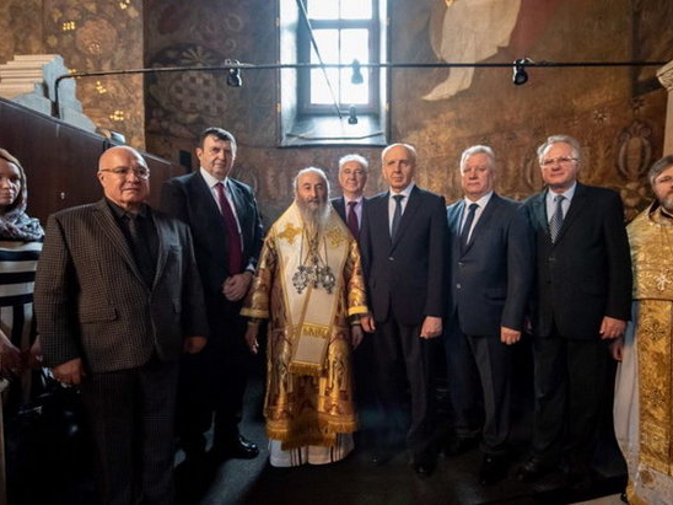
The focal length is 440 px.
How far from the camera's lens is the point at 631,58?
423cm

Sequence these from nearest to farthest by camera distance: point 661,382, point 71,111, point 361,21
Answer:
point 661,382 < point 71,111 < point 361,21

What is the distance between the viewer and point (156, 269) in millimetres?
2229

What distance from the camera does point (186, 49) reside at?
24.8ft

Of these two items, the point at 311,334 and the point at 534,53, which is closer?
the point at 311,334

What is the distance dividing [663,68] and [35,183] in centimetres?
525

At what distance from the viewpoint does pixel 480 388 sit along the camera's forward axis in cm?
357

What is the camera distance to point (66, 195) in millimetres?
4151

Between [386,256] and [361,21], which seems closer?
[386,256]

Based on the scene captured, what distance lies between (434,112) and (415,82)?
0.67 m

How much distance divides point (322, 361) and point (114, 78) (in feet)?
20.0

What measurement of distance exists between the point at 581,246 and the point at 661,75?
2.16m

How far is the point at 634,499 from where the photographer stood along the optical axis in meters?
2.51

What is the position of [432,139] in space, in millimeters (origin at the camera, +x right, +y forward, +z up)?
(1600, 7121, 1864)

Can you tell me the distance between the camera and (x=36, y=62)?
4808mm

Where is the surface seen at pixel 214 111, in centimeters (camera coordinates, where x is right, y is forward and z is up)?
(-211, 770, 246)

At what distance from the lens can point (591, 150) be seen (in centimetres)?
478

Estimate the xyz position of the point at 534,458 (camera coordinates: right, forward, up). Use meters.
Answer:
(1.25, 2.68, -1.30)

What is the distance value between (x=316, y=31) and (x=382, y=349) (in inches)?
295

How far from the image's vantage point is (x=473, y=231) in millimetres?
2705

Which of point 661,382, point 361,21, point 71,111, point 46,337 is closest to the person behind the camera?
point 46,337

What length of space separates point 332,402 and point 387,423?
585mm

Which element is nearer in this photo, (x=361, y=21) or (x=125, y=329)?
(x=125, y=329)
